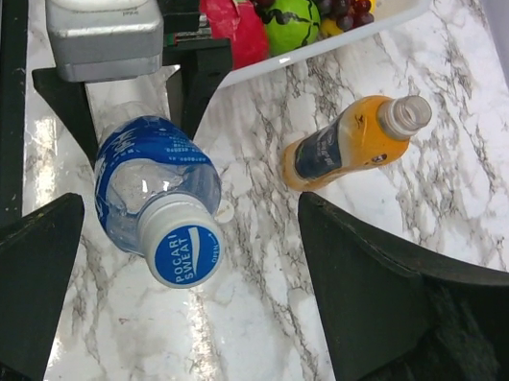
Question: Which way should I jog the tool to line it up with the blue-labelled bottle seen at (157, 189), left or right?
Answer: left

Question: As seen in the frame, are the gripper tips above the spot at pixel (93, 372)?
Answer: yes

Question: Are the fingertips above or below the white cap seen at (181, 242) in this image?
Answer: above

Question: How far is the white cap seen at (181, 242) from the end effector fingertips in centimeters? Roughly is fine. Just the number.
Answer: 2

